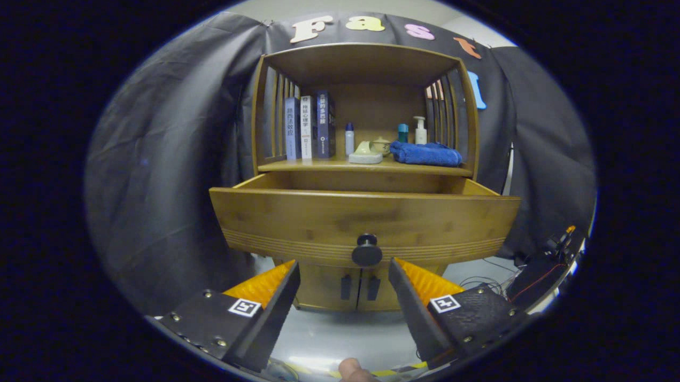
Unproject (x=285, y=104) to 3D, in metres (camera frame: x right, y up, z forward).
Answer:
(-0.184, 0.337, 0.505)

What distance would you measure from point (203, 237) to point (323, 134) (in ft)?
2.194

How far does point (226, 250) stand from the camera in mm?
677

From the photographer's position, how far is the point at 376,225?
0.732 ft

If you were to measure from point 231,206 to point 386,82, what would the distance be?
28.37 inches

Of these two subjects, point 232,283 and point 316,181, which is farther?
point 232,283

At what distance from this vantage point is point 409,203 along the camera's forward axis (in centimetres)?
20.7

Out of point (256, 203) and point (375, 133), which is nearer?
point (256, 203)

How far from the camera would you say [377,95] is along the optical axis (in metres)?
0.617

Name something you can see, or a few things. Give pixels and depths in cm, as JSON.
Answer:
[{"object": "towel", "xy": [425, 154], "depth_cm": 39.5}, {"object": "drawer", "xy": [365, 223], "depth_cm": 22.4}, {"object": "bottle", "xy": [403, 132], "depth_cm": 57.1}]

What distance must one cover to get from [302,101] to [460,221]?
0.579 metres

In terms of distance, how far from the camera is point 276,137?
51.7cm

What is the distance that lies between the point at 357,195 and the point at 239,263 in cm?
88.1

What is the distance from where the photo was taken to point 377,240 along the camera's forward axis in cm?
22.7

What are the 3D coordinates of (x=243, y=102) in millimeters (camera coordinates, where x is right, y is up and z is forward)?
(-481, 509, 668)

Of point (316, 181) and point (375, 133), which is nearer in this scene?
point (316, 181)

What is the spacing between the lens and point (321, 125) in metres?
0.529

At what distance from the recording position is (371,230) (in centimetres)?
22.6
